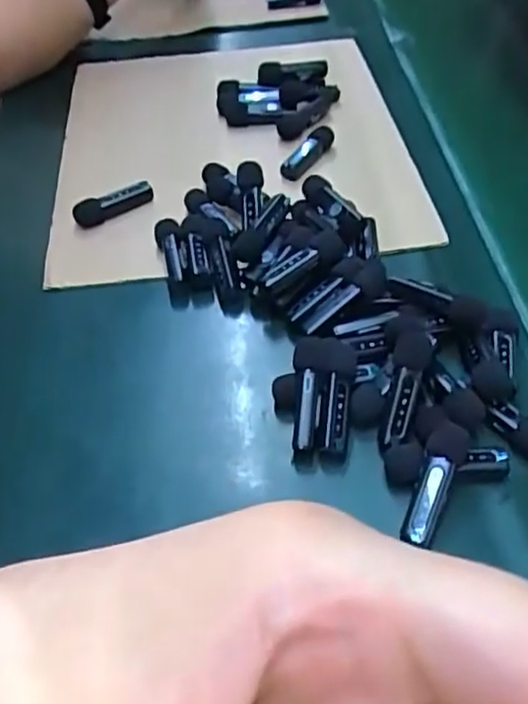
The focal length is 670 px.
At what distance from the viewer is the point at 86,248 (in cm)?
51.1

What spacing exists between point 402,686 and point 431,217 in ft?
2.001

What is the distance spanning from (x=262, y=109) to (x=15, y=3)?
11.38 inches

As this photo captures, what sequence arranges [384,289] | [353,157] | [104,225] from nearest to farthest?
[384,289] < [104,225] < [353,157]

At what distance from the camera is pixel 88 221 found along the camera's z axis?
0.524 m

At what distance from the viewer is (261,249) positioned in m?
0.472

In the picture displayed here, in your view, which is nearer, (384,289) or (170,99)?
(384,289)

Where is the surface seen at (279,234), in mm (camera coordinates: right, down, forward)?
(11, -85, 480)

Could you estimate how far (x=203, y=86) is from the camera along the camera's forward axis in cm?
70.6

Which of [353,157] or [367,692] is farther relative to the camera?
[353,157]

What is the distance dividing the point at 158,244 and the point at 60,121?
25.2cm

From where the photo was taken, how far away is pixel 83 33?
752mm

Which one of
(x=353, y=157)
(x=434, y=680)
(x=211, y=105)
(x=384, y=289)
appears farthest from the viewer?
(x=211, y=105)

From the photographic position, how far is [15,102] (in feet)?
2.391

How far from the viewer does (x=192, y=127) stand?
72.4 centimetres

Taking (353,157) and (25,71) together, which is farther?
(25,71)

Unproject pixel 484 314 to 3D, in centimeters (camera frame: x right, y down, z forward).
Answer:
(13.7, -2.3, 41.3)

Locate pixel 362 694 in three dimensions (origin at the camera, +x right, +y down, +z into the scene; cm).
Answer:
(1.2, 4.1, 7.9)

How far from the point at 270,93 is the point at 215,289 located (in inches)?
9.68

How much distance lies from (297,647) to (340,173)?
0.558 meters

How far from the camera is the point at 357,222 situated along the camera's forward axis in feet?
1.547

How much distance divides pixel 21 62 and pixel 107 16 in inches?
4.19

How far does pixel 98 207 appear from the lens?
52.2cm
